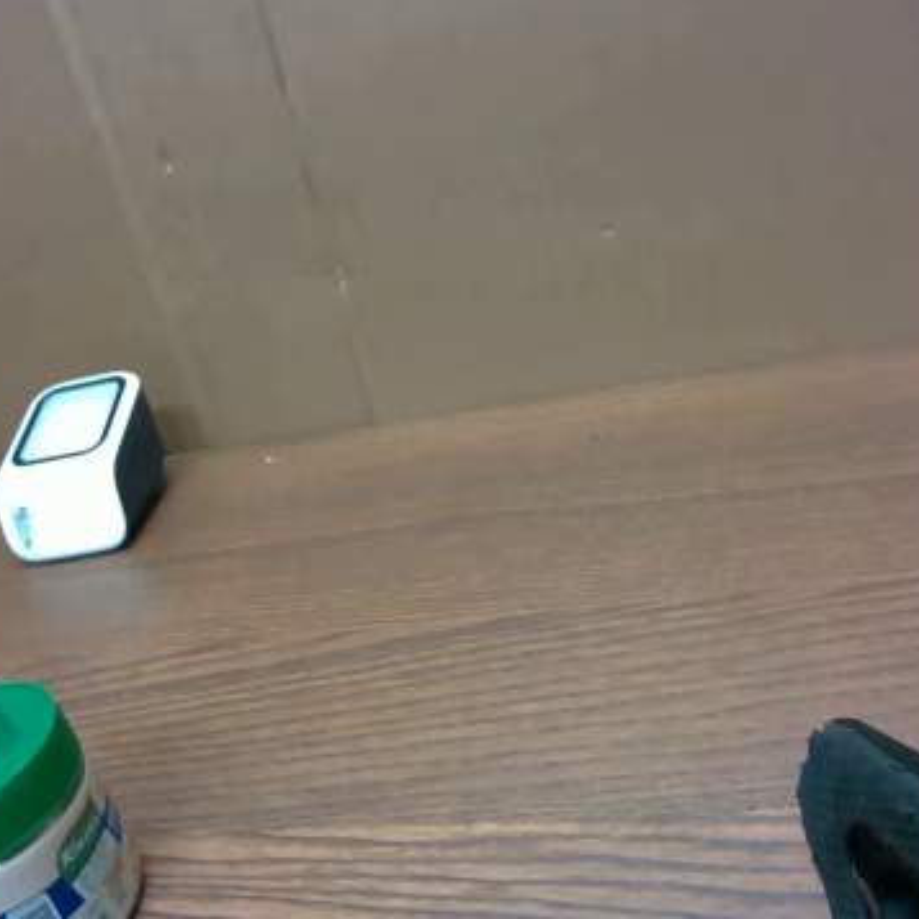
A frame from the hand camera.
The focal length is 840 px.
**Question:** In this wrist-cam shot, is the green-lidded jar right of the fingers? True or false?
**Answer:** False

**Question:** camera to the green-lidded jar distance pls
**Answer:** 0.264 meters from the camera.

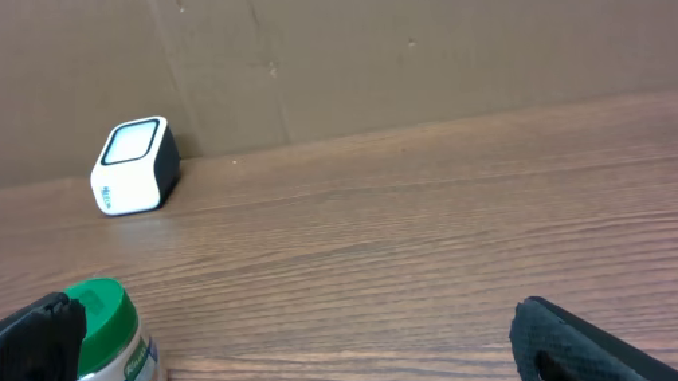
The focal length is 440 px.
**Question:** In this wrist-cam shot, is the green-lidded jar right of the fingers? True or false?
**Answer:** False

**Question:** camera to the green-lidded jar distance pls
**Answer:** 0.264 meters from the camera.

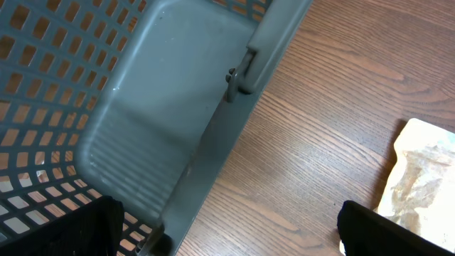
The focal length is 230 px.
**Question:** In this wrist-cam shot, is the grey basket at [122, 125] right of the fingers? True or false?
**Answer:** False

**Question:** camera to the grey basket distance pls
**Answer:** 0.397 meters from the camera.

